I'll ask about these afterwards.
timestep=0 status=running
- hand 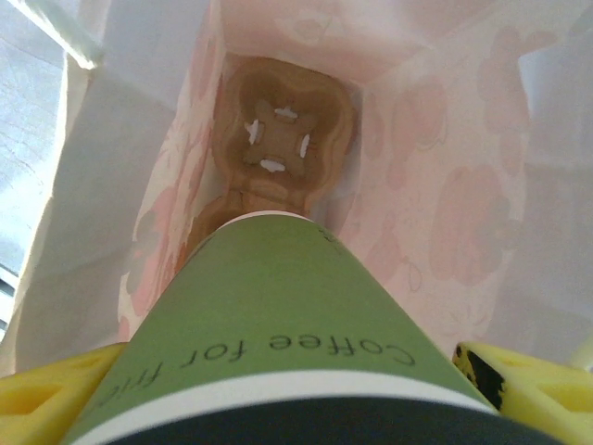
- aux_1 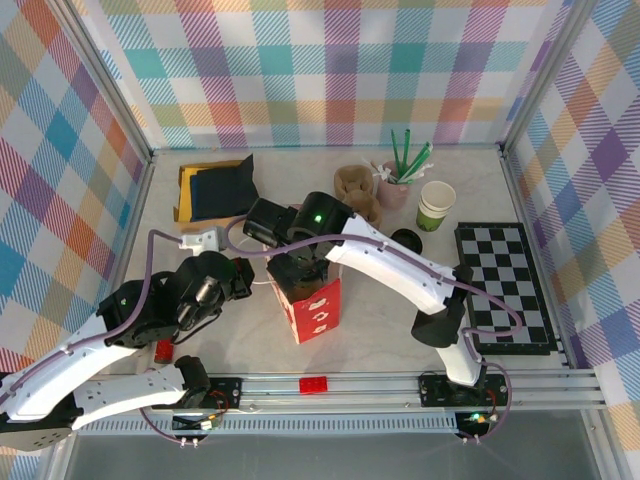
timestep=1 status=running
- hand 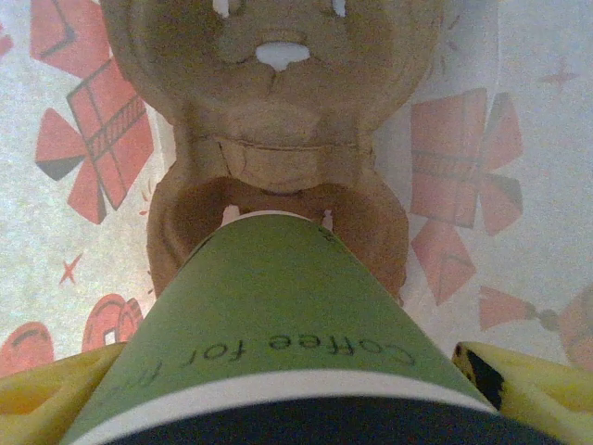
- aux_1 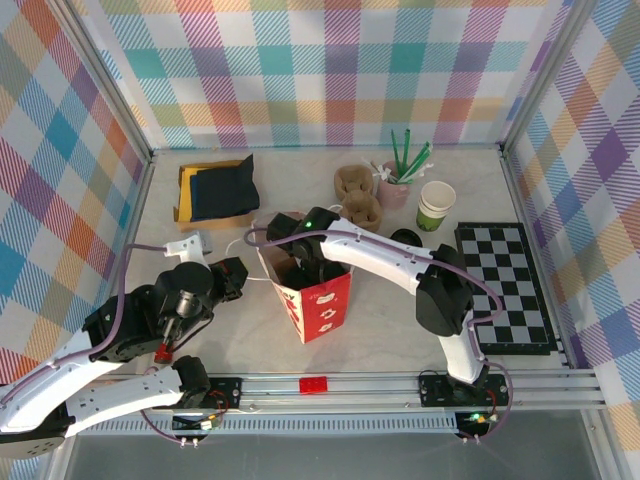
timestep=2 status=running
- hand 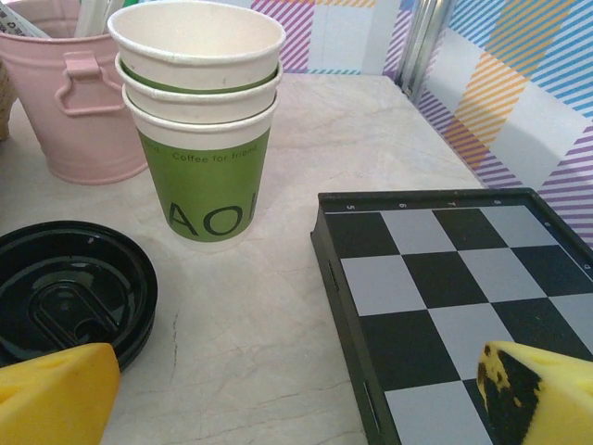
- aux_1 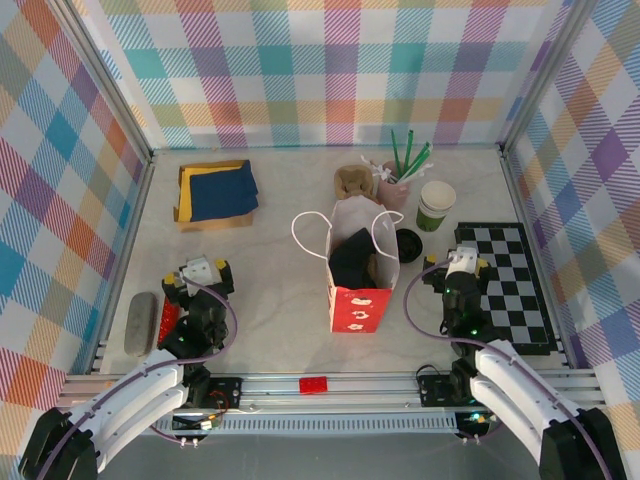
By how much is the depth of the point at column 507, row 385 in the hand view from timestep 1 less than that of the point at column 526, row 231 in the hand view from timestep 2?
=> 19 centimeters
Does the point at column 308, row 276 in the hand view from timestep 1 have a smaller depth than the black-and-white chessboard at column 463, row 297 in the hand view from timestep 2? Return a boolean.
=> true
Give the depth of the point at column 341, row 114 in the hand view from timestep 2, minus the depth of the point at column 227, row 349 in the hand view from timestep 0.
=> 39 centimeters
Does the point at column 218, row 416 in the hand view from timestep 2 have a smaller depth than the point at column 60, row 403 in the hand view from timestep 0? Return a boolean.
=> false
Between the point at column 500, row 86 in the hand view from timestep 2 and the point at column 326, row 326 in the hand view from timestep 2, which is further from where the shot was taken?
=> the point at column 500, row 86 in the hand view from timestep 2
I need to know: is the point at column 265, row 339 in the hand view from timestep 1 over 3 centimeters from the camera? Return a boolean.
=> true
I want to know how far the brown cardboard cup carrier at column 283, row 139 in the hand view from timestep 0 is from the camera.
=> 32 centimeters
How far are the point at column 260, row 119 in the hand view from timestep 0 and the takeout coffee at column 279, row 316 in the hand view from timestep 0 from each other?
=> 28 centimeters
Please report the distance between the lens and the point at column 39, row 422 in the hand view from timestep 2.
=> 7 centimeters
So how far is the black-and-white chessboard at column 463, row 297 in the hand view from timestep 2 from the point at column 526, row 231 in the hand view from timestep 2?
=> 9 centimeters
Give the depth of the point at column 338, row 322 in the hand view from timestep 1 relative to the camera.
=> 6 centimeters
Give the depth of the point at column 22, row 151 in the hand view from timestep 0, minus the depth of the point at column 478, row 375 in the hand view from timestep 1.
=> 23 centimeters
